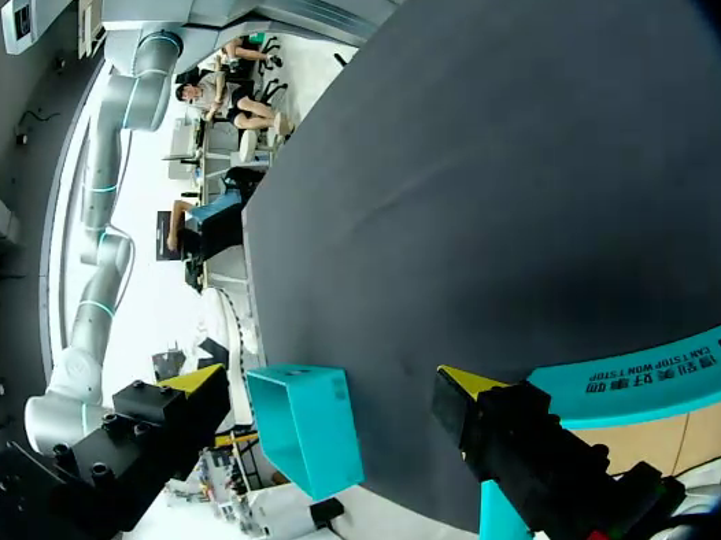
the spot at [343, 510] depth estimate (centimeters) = 211
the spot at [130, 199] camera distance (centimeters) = 256
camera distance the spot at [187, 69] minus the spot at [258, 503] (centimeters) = -147
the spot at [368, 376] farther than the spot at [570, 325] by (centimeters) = 30
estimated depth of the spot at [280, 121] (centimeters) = 245
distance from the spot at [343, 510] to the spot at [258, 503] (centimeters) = 84
